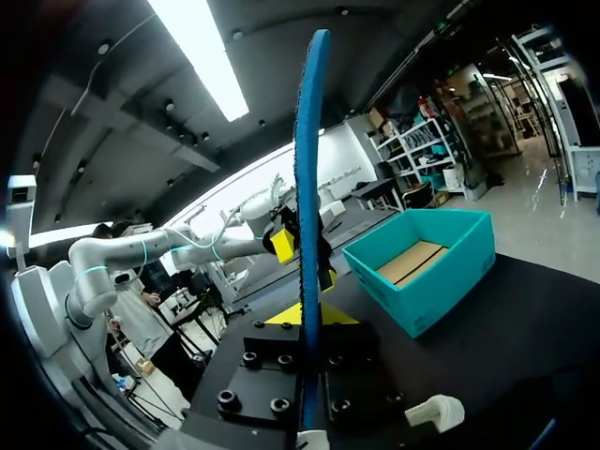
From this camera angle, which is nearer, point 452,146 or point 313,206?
point 313,206

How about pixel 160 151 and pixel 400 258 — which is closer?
pixel 400 258

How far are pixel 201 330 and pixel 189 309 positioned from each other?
6.804 ft

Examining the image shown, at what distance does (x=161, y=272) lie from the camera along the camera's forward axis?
2154 mm

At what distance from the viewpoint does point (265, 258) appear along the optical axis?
211.7 cm

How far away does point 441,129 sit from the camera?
2283 millimetres

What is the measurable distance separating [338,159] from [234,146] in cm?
268.2

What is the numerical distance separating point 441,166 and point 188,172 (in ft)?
19.300

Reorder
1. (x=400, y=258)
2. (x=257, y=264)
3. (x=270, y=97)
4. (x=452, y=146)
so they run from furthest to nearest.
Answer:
(x=270, y=97)
(x=452, y=146)
(x=257, y=264)
(x=400, y=258)

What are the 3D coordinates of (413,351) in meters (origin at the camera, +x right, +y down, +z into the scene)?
(0.194, 0.231, 0.291)

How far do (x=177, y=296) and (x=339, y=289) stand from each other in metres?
5.377

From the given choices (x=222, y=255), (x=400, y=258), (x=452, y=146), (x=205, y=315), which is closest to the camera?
(x=222, y=255)

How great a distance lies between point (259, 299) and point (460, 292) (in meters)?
1.139

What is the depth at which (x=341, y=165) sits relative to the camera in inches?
185.72

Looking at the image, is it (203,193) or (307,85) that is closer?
(307,85)

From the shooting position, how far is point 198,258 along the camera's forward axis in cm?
58.9

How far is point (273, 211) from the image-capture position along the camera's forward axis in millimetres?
300

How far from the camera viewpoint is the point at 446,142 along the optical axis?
2323 mm

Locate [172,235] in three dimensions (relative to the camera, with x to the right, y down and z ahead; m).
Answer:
(-0.493, 0.017, 0.569)

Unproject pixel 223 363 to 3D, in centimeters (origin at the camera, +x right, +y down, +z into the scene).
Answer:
(-32.2, 47.7, 54.0)

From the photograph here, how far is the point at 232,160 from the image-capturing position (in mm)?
4473

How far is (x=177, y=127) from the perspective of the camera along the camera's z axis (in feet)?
7.766

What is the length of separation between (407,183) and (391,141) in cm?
118.8
